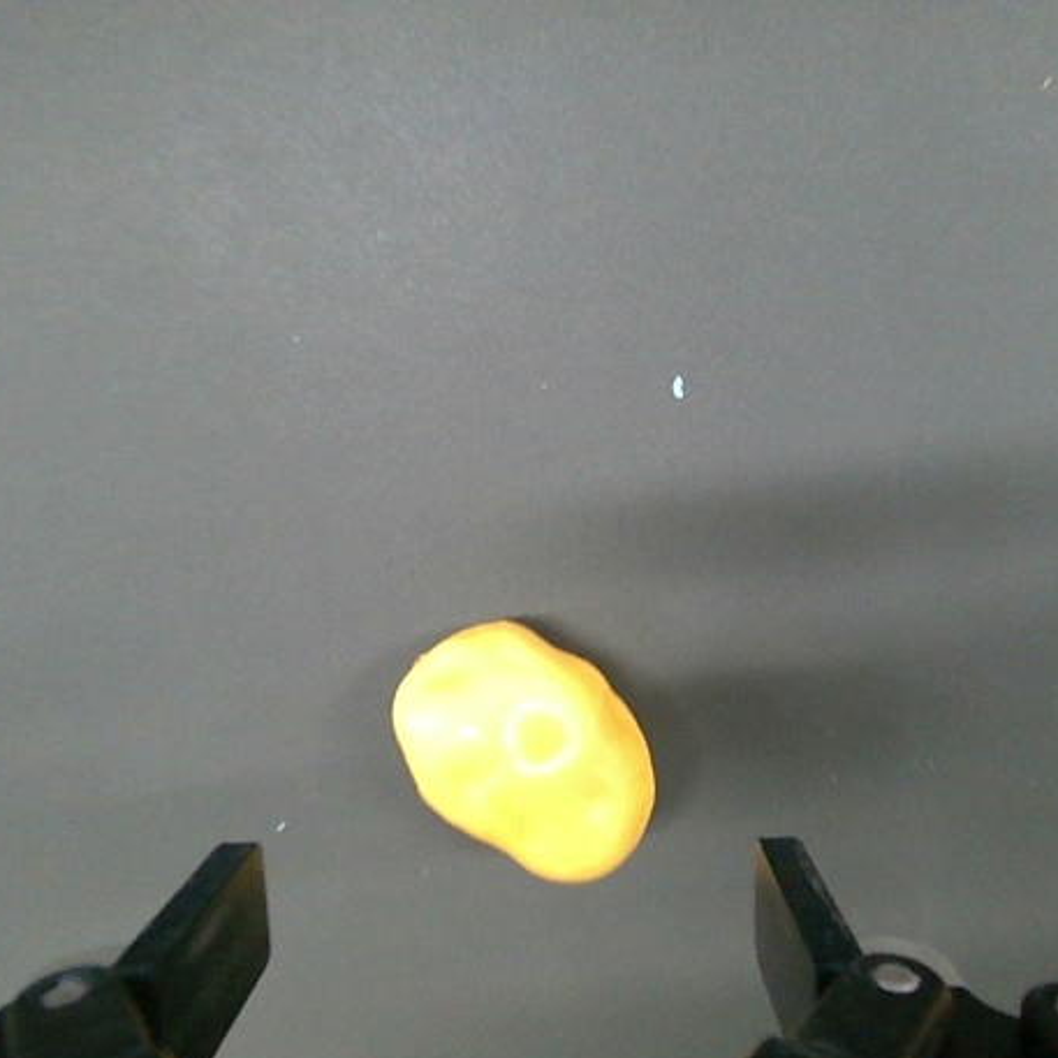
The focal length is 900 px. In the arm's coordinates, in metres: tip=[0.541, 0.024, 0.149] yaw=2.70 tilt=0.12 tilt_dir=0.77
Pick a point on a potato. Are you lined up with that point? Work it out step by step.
Potato: at (522, 746)
Where the gripper would land: (553, 686)
Gap right in the image ≈ -0.009 m
Gap up in the image ≈ -0.016 m
Image right, in the arm's axes = (cos(yaw), sin(yaw)) = (cos(2.70), sin(2.70)) = (-0.904, 0.427)
Image up, in the arm's axes = (-sin(yaw), cos(yaw)) = (-0.427, -0.904)
Move = gap right × image right + gap up × image up = -0.009 × (-0.904, 0.427) + (-0.016) × (-0.427, -0.904) = (0.015, 0.011) m
Target = tip + move = (0.541, 0.024) + (0.015, 0.011) = (0.556, 0.035) m
Length of the move = √(0.015² + 0.011²) = 0.019 m
Lined up (within 0.02 m)? 0.019 < 0.02, so yes
